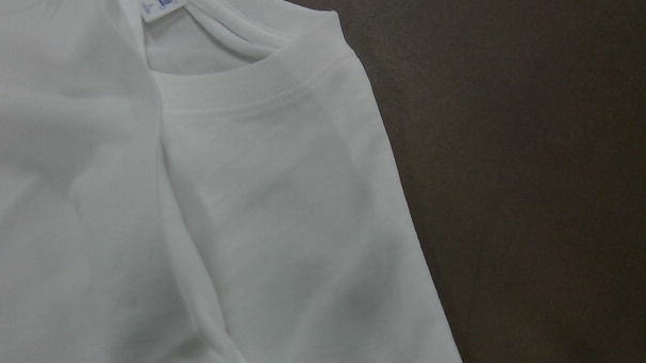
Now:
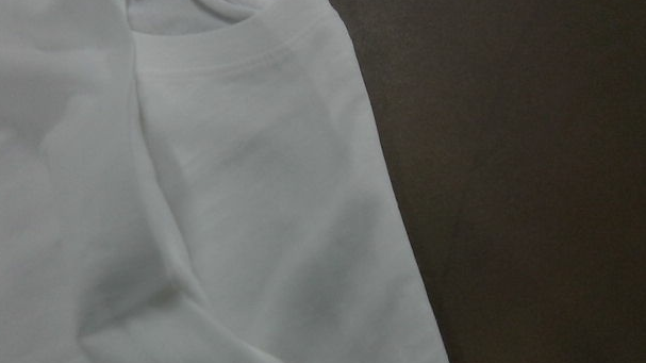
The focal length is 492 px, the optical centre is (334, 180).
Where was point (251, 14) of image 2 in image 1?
[269, 53]
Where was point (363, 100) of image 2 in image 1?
[382, 139]
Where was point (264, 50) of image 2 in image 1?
[283, 89]
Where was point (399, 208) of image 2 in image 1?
[422, 247]
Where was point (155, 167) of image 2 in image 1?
[181, 209]
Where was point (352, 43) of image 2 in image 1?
[369, 80]
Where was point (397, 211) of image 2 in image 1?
[420, 251]
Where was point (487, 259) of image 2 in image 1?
[510, 298]
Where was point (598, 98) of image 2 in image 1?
[615, 134]
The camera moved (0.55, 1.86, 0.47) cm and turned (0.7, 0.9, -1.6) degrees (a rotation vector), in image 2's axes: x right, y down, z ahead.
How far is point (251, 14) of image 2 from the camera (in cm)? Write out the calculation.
Same point in image 1: (269, 53)
Lens distortion: small
Without the rotation = (269, 53) rotated by (-0.7, -0.9, 1.6) degrees = (265, 57)
Disparity in y = 57 - 14 = 43 px
Pixels from centre = 57 - 180 = -123 px
Depth = (focal length × move down - pixels from centre × move ahead) / disparity = (492 × 1.86 - (-123) × 0.47) / 43 = (915.12 - (-57.81)) / 43 = 972.93 / 43 = 22.6 cm
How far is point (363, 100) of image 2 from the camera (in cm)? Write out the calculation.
Same point in image 1: (382, 139)
Lens distortion: small
Without the rotation = (382, 139) rotated by (-0.7, -0.9, 1.6) degrees = (375, 146)
Disparity in y = 146 - 100 = 46 px
Pixels from centre = 146 - 180 = -34 px
Depth = (focal length × move down - pixels from centre × move ahead) / disparity = (492 × 1.86 - (-34) × 0.47) / 46 = (915.12 - (-15.98)) / 46 = 931.1 / 46 = 20.2 cm
